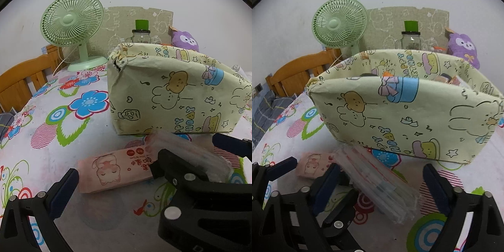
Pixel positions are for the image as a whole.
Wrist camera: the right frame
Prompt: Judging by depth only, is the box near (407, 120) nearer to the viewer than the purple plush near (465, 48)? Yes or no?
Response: yes

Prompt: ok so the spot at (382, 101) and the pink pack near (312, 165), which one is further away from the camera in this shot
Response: The pink pack near (312, 165) is farther.

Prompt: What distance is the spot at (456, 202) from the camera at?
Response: That's 0.049 m.

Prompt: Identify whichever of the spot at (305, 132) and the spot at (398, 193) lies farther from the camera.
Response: I'd go with the spot at (305, 132).

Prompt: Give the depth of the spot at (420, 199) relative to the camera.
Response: Approximately 0.101 m.

